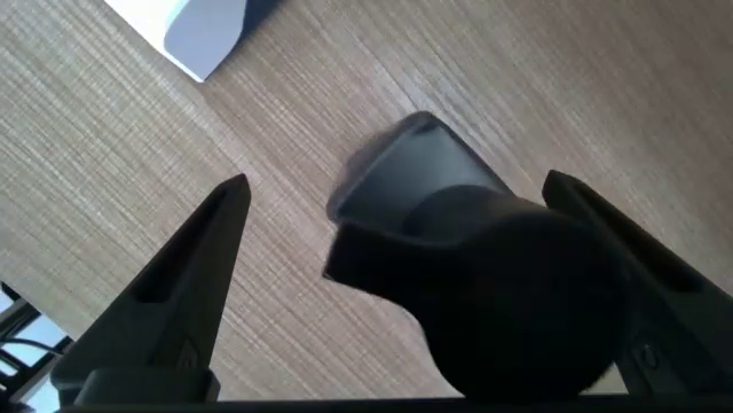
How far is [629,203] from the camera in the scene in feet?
0.667

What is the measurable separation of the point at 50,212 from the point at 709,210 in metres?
0.344

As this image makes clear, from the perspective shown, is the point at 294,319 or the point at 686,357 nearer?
the point at 686,357

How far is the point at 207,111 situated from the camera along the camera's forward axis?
17.8cm

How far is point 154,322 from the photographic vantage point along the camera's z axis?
2.70 inches

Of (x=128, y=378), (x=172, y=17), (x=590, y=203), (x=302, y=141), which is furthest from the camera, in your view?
(x=302, y=141)

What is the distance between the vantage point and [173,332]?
7.0cm

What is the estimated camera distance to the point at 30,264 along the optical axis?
181 millimetres

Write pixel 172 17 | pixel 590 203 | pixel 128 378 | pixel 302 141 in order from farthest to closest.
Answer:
pixel 302 141, pixel 172 17, pixel 590 203, pixel 128 378

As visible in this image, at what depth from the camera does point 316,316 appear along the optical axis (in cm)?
19.7

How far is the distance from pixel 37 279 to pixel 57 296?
12mm

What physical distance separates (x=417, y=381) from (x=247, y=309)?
0.101 metres

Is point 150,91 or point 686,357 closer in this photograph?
point 686,357

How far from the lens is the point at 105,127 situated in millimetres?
175

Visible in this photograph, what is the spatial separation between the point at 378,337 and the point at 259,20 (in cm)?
17.0

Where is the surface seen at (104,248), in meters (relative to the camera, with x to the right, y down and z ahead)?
(-0.129, 0.023, 0.182)

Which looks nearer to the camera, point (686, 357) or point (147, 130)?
point (686, 357)

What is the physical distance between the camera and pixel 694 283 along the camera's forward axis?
0.251 ft

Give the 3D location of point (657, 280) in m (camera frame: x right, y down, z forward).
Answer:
(0.062, 0.017, 0.079)

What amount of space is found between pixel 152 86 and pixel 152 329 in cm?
14.5

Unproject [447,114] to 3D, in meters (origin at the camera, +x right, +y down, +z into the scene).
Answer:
(0.040, -0.044, 0.188)

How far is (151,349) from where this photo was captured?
6.4 cm

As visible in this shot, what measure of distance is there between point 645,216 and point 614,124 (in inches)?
2.15
